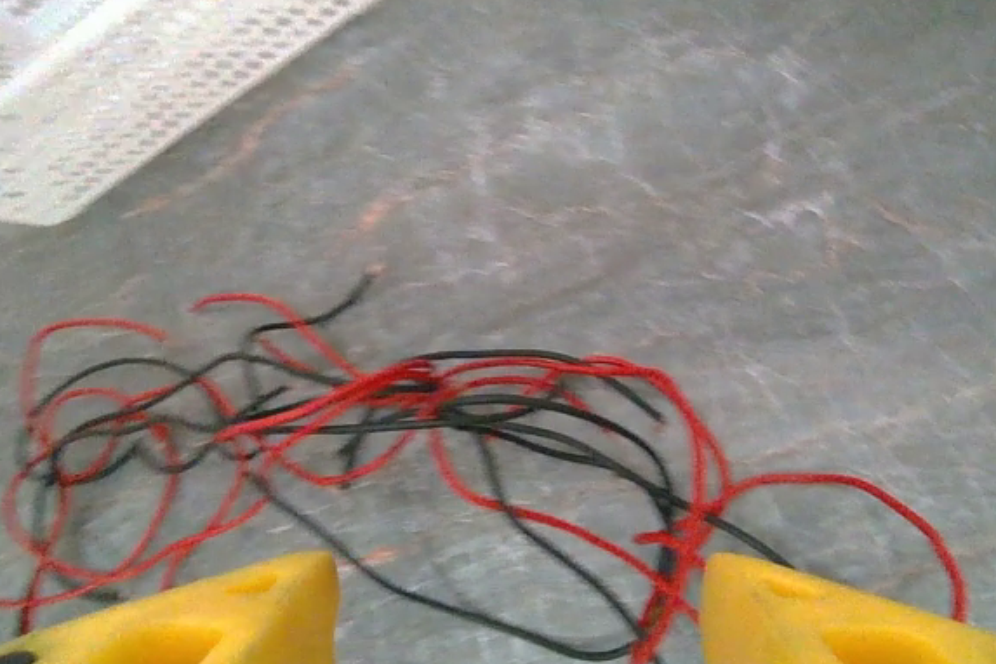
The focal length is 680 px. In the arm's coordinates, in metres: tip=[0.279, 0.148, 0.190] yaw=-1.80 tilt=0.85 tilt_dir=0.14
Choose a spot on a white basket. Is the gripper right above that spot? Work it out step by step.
White basket: at (108, 32)
Going straight down, the gripper lands at: (704, 568)
Gap right in the picture ≈ -0.233 m
Gap up in the picture ≈ 0.233 m
Picture right, in the arm's axes = (cos(yaw), sin(yaw)) = (cos(-1.80), sin(-1.80)) = (-0.227, -0.974)
Picture up, in the arm's axes = (-sin(yaw), cos(yaw)) = (0.974, -0.227)
Move = gap right × picture right + gap up × picture up = -0.233 × (-0.227, -0.974) + 0.233 × (0.974, -0.227) = (0.280, 0.174) m
Target = tip + move = (0.279, 0.148) + (0.280, 0.174) = (0.559, 0.322) m
Distance to move = √(0.280² + 0.174²) = 0.330 m
Lined up (within 0.02 m)? 0.330 ≥ 0.02, so no
